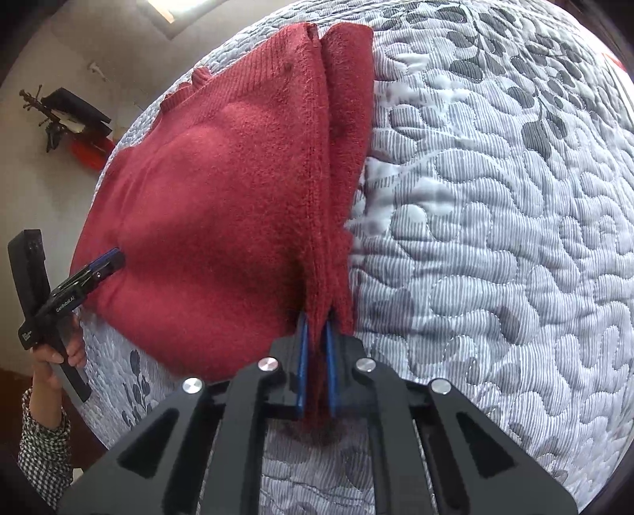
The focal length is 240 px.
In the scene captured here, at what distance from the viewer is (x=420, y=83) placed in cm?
11.0

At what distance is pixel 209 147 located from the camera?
15.4cm

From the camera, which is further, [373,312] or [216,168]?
[216,168]

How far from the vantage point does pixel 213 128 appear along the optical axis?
0.163m

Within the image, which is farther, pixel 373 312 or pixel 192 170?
pixel 192 170

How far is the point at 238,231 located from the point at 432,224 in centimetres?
9.7

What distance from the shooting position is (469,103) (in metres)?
0.099

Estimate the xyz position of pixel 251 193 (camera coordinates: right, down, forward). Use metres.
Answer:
(-0.036, -0.037, 0.126)

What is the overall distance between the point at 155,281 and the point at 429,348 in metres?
0.191

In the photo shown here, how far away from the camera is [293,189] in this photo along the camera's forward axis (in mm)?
111

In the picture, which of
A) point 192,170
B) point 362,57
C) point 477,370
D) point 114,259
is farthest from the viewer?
point 114,259

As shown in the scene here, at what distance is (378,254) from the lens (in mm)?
112

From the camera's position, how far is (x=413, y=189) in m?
0.109

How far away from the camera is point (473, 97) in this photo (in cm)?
9.7

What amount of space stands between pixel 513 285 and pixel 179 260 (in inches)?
7.68

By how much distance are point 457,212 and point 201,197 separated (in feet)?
0.488

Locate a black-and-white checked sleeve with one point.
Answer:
(43, 440)

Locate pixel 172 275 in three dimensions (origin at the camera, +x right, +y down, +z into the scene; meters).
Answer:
(-0.103, 0.011, 0.151)
